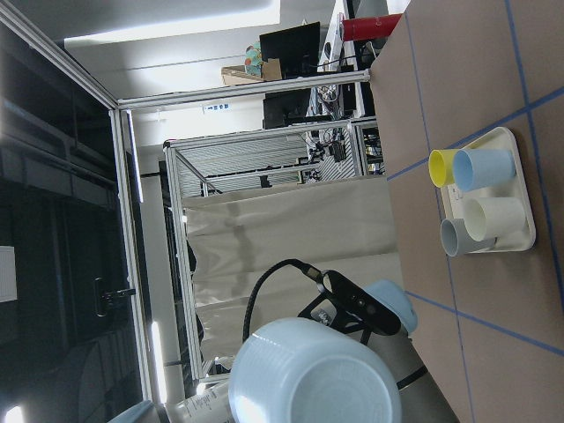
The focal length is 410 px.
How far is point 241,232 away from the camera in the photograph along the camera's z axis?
6.506 feet

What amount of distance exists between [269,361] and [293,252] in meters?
1.751

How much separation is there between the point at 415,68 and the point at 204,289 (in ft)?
4.503

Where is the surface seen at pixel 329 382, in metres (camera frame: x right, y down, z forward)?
(0.024, 0.090, 0.213)

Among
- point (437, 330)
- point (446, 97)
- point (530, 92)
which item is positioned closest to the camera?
point (530, 92)

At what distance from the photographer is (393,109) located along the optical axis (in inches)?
50.11

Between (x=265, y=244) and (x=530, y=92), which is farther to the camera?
(x=265, y=244)

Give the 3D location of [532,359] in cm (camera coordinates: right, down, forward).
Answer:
(44.8, 26.8, 72.9)

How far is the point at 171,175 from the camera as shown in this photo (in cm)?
206.3

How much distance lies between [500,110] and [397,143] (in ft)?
1.853

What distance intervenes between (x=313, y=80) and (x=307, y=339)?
52.36 inches

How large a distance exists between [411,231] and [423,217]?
12.4cm

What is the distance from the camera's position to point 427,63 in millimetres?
988

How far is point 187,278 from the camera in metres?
1.956

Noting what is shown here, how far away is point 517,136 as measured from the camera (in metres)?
0.686

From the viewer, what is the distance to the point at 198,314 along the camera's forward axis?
6.399 feet

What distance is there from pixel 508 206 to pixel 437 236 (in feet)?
1.310

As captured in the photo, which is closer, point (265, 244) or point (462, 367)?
point (462, 367)

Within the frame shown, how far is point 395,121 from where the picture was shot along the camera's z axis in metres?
1.279

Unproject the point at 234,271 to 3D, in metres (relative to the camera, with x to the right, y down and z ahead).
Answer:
(-0.234, 0.300, 1.979)

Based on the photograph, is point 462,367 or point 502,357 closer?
point 502,357

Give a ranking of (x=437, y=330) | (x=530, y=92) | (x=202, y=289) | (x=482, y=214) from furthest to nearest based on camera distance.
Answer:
(x=202, y=289) > (x=437, y=330) > (x=482, y=214) > (x=530, y=92)

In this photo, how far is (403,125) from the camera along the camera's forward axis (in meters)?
1.214
